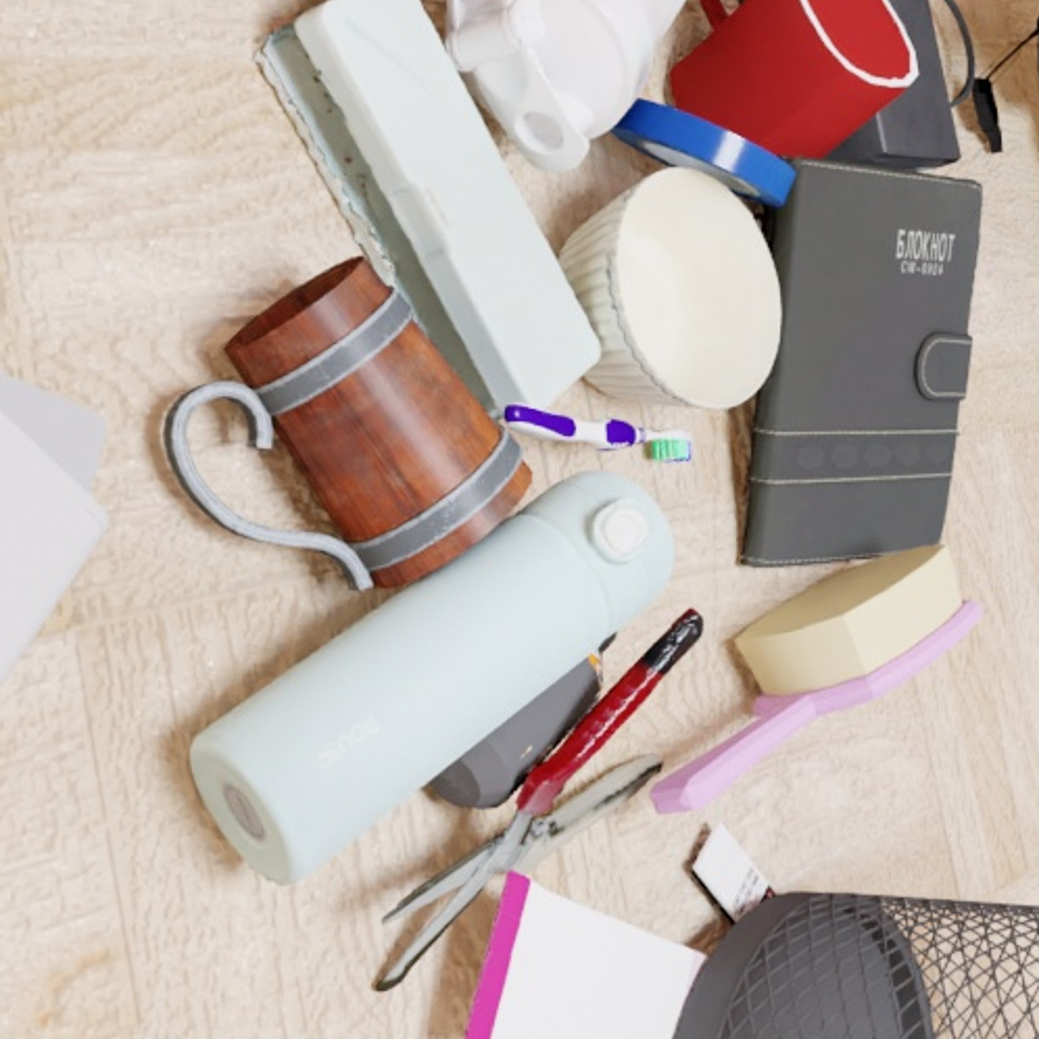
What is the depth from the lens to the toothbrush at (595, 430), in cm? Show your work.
Edges: (501, 413), (693, 451)
Actual size across the view ~ 8.8 cm
Size in the image = sqrt((693 - 501)**2 + (451 - 413)**2) = 196 px
Focal length ~ 1910 px
Depth = focal length * actual size / size in the image = 1910 * 8.8 / 196 = 85.8 cm
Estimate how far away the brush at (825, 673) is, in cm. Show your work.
Edges: (652, 804), (977, 604)
Actual size across the view ~ 18.2 cm
Size in the image = sqrt((977 - 652)**2 + (804 - 604)**2) = 382 px
Depth = focal length * actual size / size in the image = 1910 * 18.2 / 382 = 91.0 cm
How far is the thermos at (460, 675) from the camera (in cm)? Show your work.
Edges: (216, 828), (654, 499)
Actual size across the view ~ 21.4 cm
Size in the image = sqrt((654 - 216)**2 + (828 - 499)**2) = 548 px
Depth = focal length * actual size / size in the image = 1910 * 21.4 / 548 = 74.6 cm
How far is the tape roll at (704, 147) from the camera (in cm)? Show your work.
Edges: (623, 116), (792, 189)
Actual size across the view ~ 8.8 cm
Size in the image = sqrt((792 - 623)**2 + (189 - 116)**2) = 184 px
Depth = focal length * actual size / size in the image = 1910 * 8.8 / 184 = 91.3 cm
